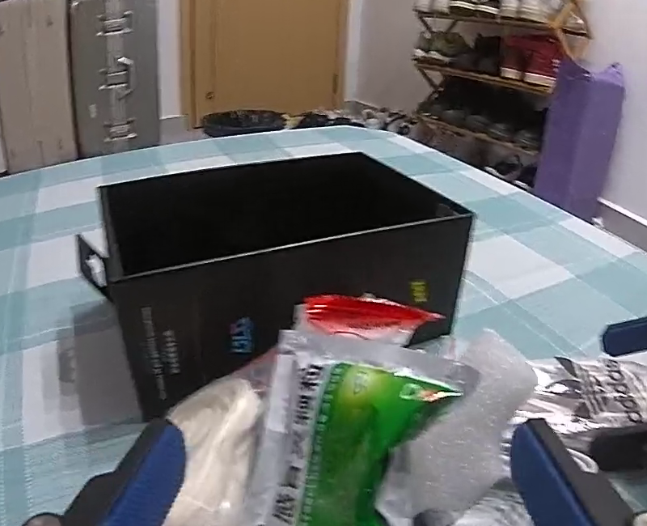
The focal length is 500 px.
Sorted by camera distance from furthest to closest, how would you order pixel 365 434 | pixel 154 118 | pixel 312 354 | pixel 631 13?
pixel 154 118
pixel 631 13
pixel 312 354
pixel 365 434

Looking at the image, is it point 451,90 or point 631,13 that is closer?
point 631,13

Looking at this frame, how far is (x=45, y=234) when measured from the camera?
0.38 m

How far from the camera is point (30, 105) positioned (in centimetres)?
157.1

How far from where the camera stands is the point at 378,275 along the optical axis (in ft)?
0.76

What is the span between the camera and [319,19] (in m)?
2.49

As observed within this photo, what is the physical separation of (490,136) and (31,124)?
66.57 inches

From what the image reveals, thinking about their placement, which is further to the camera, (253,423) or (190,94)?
(190,94)

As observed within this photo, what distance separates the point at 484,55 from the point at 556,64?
0.33 m

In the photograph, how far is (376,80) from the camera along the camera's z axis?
2.58 meters

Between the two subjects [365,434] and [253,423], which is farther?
[253,423]

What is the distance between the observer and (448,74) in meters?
1.93

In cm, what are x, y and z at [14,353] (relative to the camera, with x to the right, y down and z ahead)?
(-17.8, 4.9, 24.3)

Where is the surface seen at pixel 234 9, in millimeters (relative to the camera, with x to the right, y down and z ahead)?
(-459, -1274, 2240)

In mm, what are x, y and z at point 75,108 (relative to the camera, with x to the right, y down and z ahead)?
(-967, -610, 1700)

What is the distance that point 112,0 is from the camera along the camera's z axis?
5.042 ft

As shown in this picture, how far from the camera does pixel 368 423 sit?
125mm

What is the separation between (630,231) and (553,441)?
5.493 feet

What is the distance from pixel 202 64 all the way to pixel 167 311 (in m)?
2.41

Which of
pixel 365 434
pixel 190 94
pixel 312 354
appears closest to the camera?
pixel 365 434

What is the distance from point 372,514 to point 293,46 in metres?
2.68

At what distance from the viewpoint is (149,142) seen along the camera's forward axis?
1877mm

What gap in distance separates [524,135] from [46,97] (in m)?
1.72
